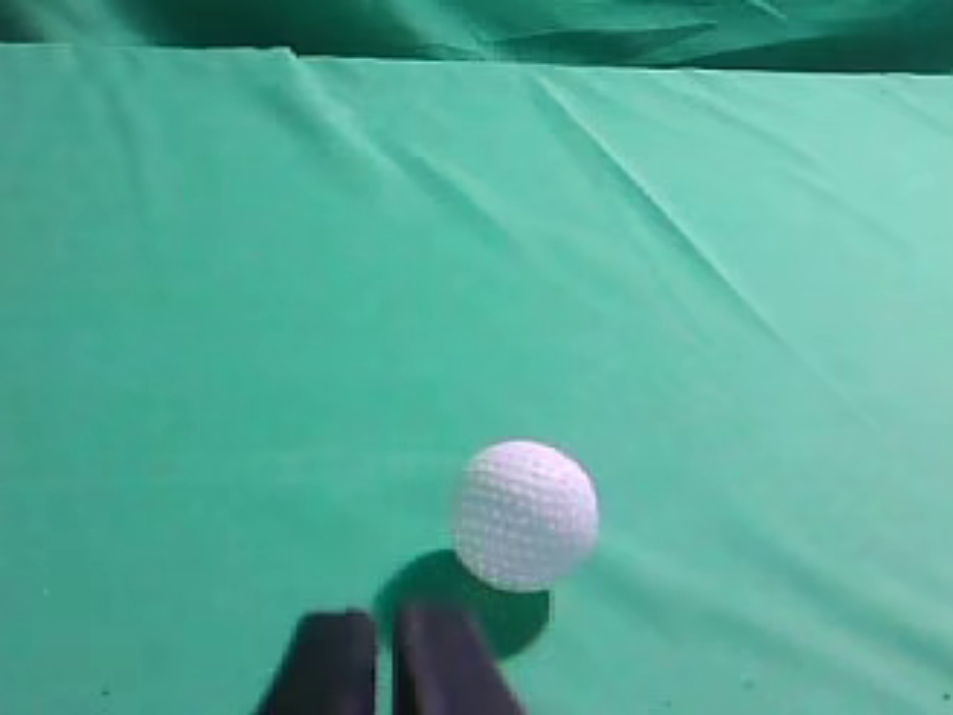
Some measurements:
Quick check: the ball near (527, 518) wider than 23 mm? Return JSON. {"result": true}
